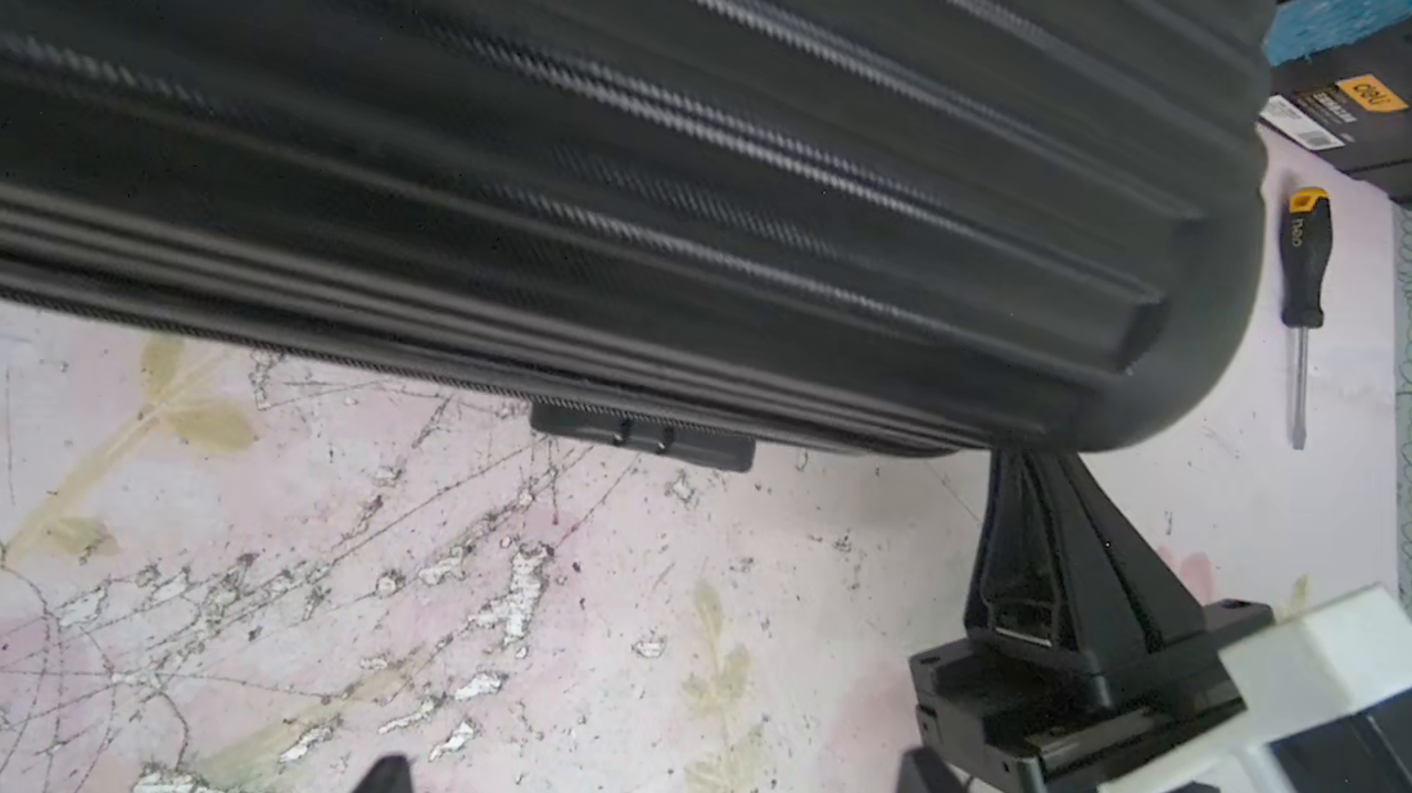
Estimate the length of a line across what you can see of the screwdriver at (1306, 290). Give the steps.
Physical span ≈ 15.5 cm
Opposite edges: (1306, 189), (1306, 438)
Apparent span = 438 - 189 = 249 px
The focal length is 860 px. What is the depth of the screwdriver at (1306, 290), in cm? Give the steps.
Distance from the camera = focal length · physical span / apparent span = 860 · 15.5 / 249 = 53.5 cm
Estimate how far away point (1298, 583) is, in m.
0.558
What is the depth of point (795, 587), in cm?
39.5
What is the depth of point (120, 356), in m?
0.291
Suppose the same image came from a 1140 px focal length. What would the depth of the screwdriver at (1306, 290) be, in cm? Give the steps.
Distance from the camera = focal length · physical span / apparent span = 1140 · 15.5 / 249 = 71.0 cm
